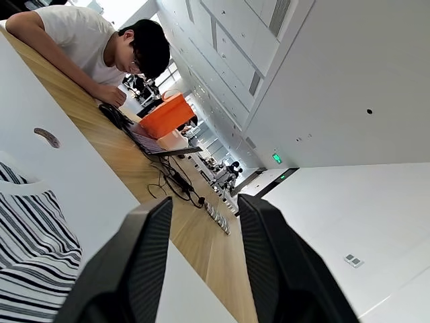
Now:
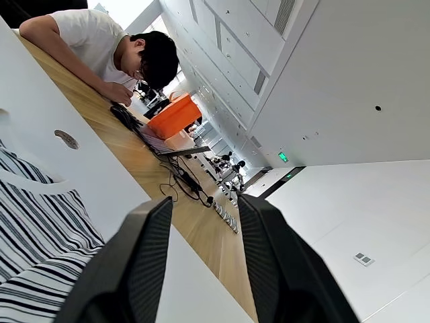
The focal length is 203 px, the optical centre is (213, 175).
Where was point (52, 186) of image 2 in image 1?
[25, 186]
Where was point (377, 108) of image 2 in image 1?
[368, 111]
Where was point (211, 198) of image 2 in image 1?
[202, 198]
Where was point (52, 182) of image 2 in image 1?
[25, 182]
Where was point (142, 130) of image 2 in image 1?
[132, 129]
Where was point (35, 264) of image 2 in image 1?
[1, 269]
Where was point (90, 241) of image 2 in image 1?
[64, 245]
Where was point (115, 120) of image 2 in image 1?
[104, 119]
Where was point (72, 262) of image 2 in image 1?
[41, 267]
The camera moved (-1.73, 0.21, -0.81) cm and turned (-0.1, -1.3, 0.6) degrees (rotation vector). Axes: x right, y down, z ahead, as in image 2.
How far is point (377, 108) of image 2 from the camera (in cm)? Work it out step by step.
Same point in image 1: (368, 111)
Lens distortion: small
Corrected for the turn = (368, 111) rotated by (0.1, 1.3, -0.6) degrees = (375, 108)
Parallax in x = 375 - 377 = -2 px, too small to triangulate
Depth ~ 192.0 cm
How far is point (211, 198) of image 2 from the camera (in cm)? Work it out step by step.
Same point in image 1: (202, 198)
Lens distortion: small
Corrected for the turn = (202, 198) rotated by (0.1, 1.3, -0.6) degrees = (207, 198)
Parallax in x = 207 - 211 = -4 px, too small to triangulate
Depth ~ 92.9 cm
